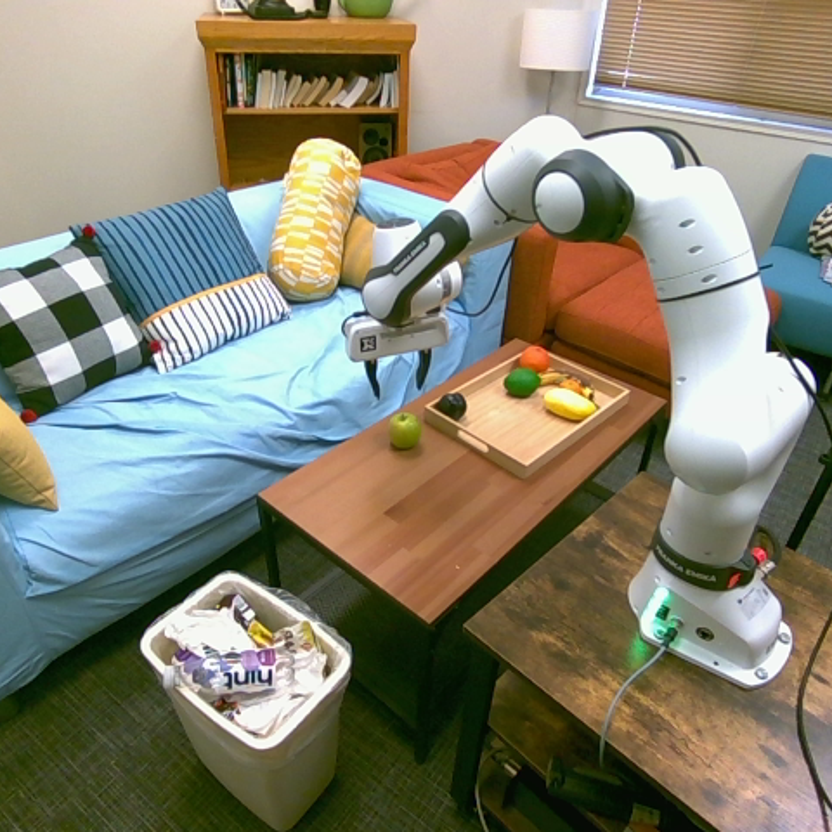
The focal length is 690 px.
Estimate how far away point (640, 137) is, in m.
0.80
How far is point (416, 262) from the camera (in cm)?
102.1
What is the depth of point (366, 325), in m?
1.25
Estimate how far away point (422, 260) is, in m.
1.01
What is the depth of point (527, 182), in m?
0.89
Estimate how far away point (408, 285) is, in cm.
104.7
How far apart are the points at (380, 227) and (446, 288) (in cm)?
15.6
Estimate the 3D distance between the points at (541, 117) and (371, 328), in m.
0.50
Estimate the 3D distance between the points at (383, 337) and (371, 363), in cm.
5.9
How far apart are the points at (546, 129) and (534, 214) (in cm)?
11.4
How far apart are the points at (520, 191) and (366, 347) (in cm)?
46.7
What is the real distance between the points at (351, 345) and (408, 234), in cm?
23.1
